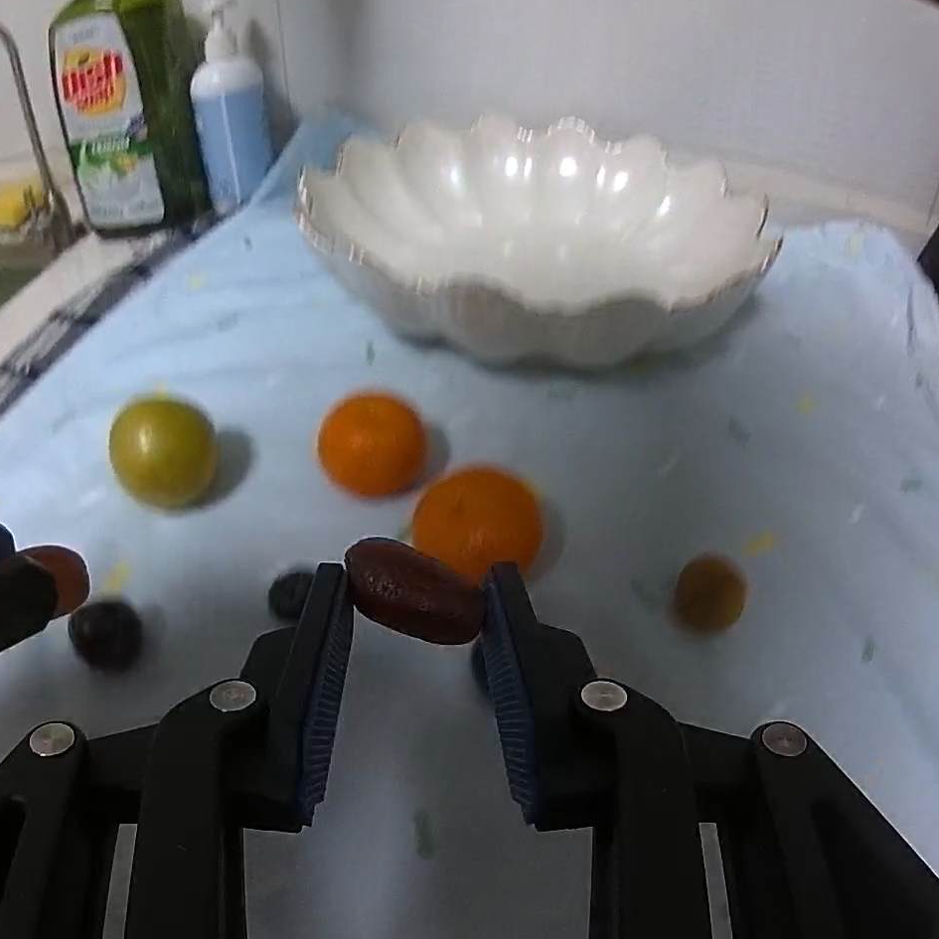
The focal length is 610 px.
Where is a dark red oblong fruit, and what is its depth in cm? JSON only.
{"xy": [413, 603], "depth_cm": 11.4}
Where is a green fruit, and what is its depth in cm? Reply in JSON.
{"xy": [162, 452], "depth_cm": 22.6}
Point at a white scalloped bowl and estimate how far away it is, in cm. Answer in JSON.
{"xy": [538, 248], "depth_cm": 40.0}
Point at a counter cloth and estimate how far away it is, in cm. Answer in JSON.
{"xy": [856, 527], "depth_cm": 21.8}
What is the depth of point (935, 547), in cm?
20.2
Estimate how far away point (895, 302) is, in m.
0.341
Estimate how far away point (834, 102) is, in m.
0.365
